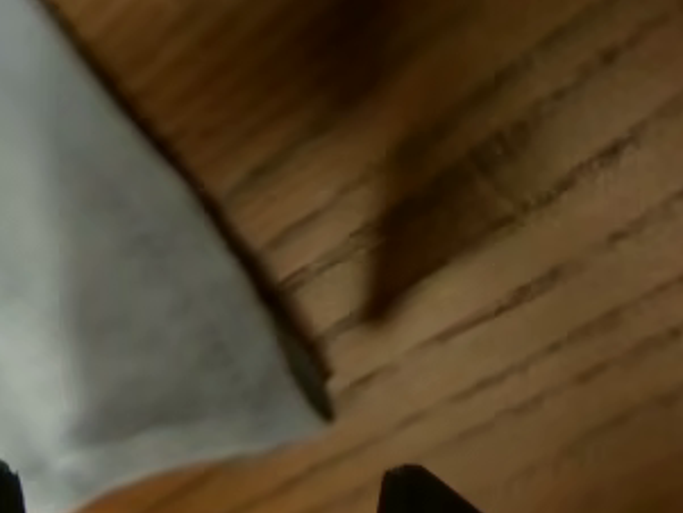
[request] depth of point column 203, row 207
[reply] 10 centimetres
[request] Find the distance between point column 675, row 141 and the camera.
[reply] 10 centimetres
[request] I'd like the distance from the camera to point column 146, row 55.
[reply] 9 centimetres
